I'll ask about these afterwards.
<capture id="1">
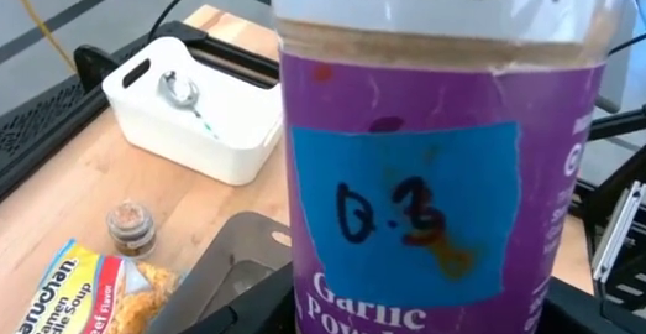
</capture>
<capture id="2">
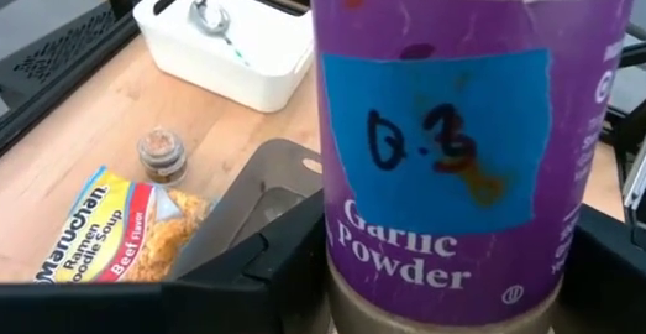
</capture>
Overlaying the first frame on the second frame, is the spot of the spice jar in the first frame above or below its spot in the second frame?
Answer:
Below
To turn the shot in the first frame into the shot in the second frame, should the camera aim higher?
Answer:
No
